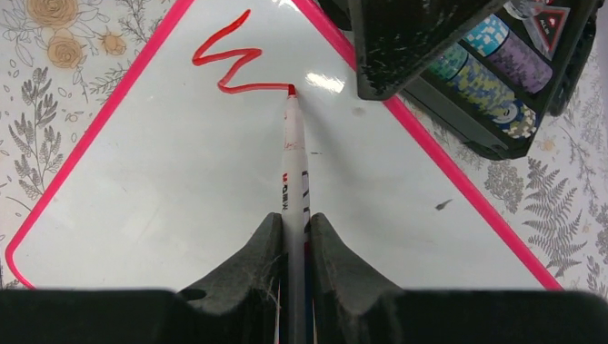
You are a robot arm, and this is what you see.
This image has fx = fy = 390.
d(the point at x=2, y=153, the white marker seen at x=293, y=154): 292 millimeters.
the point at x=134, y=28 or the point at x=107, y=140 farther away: The point at x=134, y=28.
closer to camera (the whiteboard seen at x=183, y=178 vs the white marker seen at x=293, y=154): The white marker.
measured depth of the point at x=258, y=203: 197 millimeters.
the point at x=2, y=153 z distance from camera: 312 millimeters.
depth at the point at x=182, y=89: 176 millimeters.
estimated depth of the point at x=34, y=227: 253 millimeters.
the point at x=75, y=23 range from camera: 333 millimeters.
